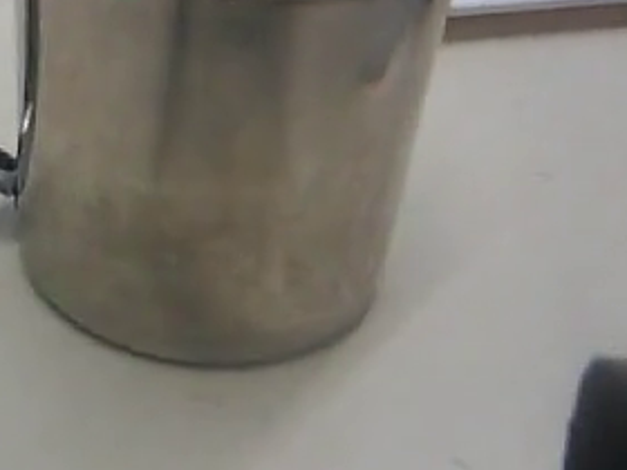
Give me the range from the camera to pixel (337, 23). The depth is 0.16 meters.
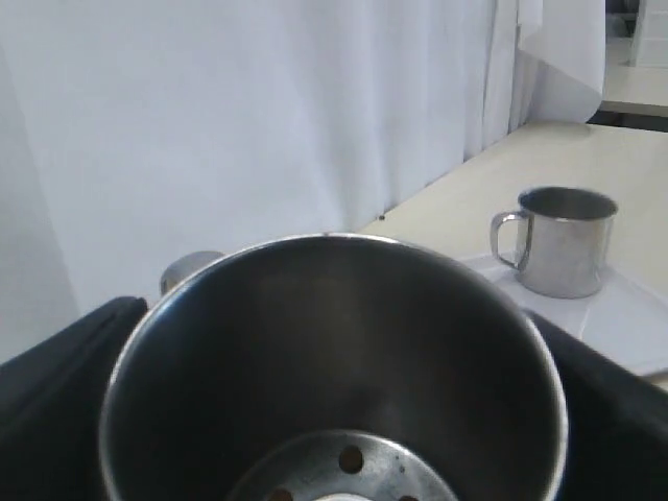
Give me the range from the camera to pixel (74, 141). The depth is 0.34 meters.
